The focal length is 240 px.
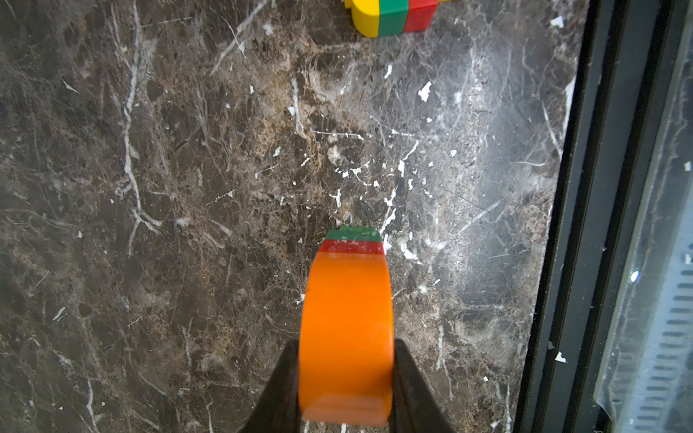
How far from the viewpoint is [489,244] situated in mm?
218

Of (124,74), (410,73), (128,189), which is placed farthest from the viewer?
(128,189)

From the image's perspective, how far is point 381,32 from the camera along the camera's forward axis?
185 millimetres

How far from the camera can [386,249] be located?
8.95 inches

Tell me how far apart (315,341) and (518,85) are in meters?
0.230

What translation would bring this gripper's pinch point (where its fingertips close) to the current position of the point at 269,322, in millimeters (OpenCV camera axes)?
(-78, 53, 159)

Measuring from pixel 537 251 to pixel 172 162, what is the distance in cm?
34.5

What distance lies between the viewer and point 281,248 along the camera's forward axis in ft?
0.777

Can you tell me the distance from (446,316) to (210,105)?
0.938ft

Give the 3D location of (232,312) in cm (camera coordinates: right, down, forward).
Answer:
(-11.7, 9.4, 25.6)

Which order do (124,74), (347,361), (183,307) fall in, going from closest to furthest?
1. (347,361)
2. (124,74)
3. (183,307)

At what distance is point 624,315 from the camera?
0.212 m

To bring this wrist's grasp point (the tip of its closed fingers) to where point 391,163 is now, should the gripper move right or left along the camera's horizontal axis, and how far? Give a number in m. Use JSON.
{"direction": "right", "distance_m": 0.041}

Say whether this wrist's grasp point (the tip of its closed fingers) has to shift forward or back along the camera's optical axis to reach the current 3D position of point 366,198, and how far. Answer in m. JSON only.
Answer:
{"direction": "forward", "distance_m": 0.125}

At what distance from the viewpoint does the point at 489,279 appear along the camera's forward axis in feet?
0.736

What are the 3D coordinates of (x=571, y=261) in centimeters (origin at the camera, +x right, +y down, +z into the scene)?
(20.1, 3.6, 21.3)

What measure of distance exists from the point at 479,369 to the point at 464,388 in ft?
0.083

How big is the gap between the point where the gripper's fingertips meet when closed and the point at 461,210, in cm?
16.8

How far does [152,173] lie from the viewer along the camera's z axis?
0.234 metres

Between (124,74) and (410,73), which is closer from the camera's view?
(410,73)

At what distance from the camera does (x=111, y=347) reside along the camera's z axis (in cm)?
28.2

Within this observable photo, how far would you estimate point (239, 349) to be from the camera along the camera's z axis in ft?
0.868

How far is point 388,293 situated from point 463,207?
16.1 centimetres

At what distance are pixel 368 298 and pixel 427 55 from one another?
19.2 centimetres

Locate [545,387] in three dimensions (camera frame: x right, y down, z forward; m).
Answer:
(0.202, 0.159, 0.241)

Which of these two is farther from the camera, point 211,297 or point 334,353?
point 211,297

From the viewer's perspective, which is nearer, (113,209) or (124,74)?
(124,74)
